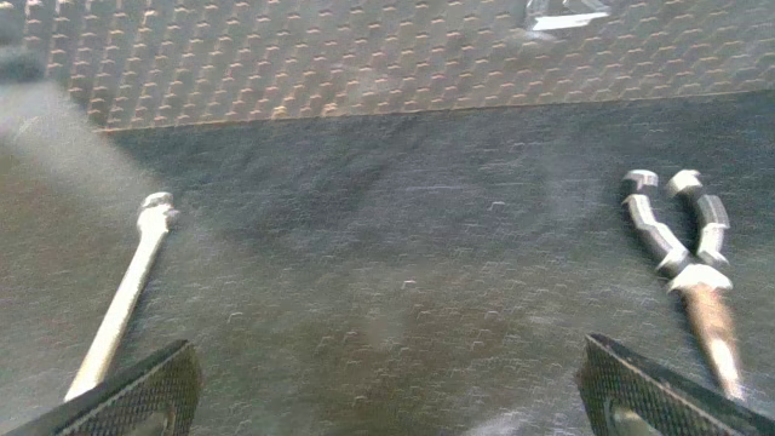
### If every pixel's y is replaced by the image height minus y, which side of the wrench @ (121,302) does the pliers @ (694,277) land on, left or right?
right

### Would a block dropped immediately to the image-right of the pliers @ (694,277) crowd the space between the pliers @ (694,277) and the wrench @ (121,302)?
no

